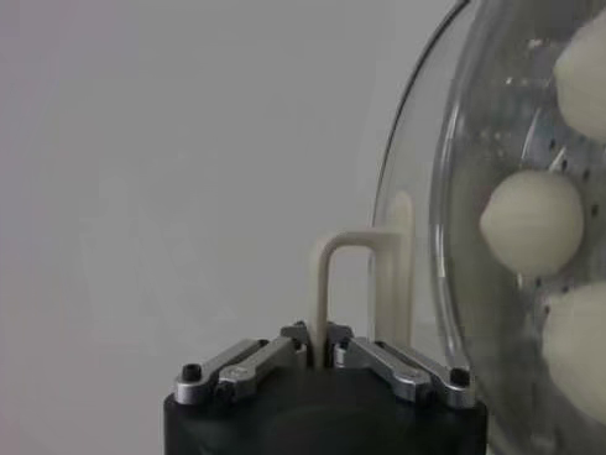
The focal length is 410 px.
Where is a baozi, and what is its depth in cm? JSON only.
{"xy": [532, 223], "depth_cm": 26.6}
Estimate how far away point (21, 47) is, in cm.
52.1
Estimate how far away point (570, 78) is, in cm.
21.9
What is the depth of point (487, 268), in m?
0.311
